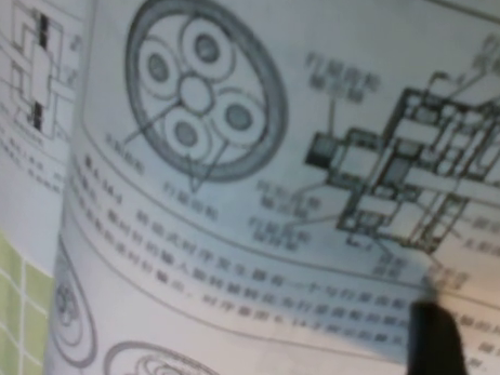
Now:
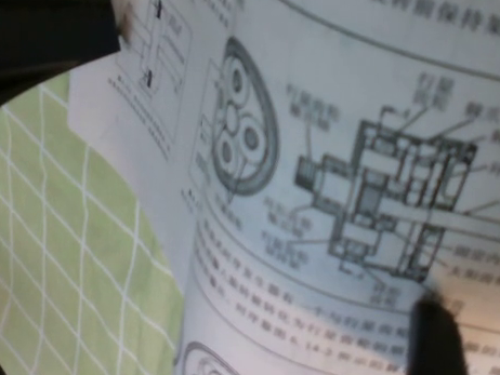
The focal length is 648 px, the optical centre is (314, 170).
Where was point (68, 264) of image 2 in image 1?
out of view
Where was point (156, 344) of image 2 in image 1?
[2, 290]
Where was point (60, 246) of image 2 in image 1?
out of view
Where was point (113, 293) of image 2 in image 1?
out of view
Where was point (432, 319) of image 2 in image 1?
on the gripper
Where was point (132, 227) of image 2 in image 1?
out of view
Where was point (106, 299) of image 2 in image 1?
out of view
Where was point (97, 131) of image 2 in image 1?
out of view
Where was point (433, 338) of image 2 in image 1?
on the gripper
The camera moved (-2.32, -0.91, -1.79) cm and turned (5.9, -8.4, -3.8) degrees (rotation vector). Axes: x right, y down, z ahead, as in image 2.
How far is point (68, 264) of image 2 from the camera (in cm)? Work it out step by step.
Match in image 1: out of view, so can't triangulate
Estimated depth: about 38.6 cm
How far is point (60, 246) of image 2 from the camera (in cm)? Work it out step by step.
Match in image 1: out of view, so can't triangulate
Estimated depth: about 38.8 cm
